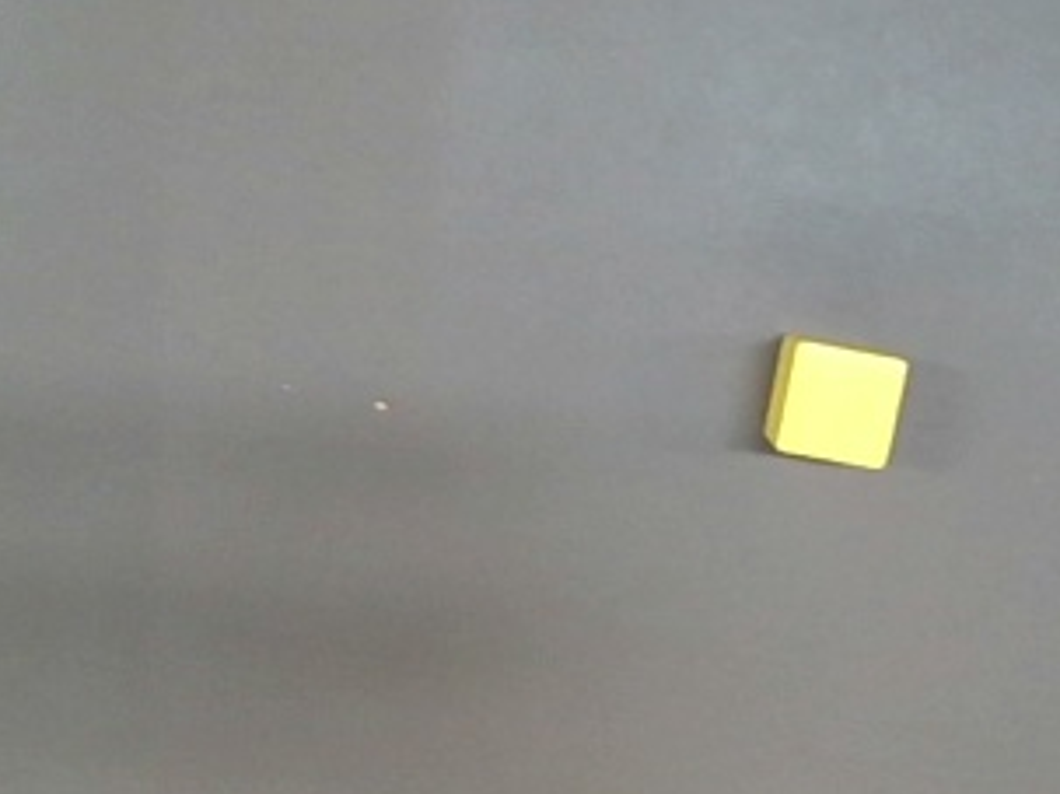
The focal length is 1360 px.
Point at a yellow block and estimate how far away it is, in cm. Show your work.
Position in the image: (837, 403)
Opposite edges: (771, 391), (901, 417)
Size in pixels = sqrt((901 - 771)^2 + (417 - 391)^2) = 133 px
True size ≈ 5.9 cm
Depth = focal length * true size / size in pixels = 1360 * 5.9 / 133 = 60.3 cm
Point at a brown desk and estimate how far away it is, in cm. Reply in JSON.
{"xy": [173, 127], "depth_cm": 62.6}
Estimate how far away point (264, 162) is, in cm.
62.8
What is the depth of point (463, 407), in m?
0.644
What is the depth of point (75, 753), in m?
0.673
